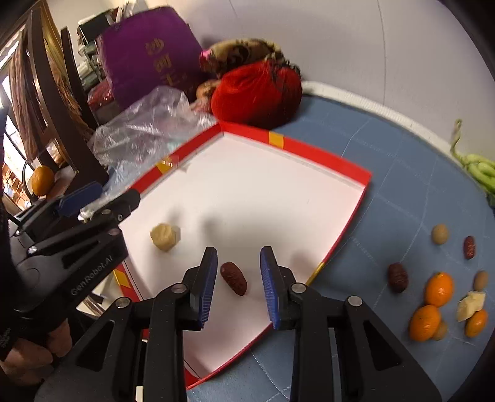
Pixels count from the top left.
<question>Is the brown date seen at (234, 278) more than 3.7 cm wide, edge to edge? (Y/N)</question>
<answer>N</answer>
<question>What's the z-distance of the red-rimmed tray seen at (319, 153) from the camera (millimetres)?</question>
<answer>The depth is 209 mm.</answer>
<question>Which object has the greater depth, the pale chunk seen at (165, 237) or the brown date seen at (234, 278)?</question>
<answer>the pale chunk</answer>
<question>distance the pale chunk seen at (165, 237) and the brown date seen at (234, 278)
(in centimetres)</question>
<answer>The distance is about 9.1 cm.</answer>
